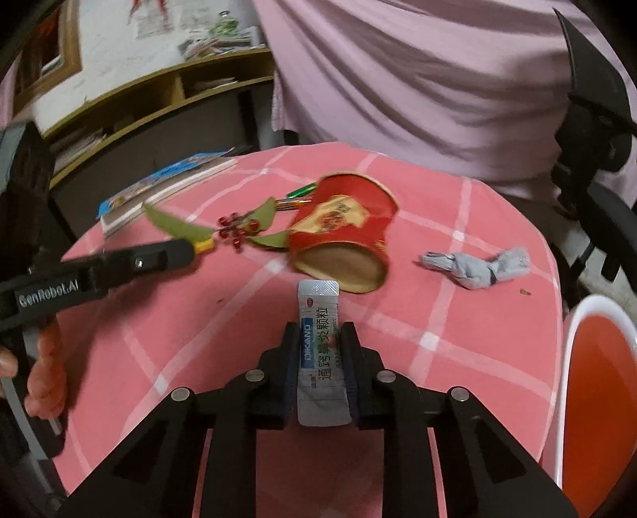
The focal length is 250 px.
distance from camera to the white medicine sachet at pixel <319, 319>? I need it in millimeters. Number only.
125
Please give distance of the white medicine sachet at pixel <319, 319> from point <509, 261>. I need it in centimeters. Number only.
13.7
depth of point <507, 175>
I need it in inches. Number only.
25.6
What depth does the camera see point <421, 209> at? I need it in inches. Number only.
7.7
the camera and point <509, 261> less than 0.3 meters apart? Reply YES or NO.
YES
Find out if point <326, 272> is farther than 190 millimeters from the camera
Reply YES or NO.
NO
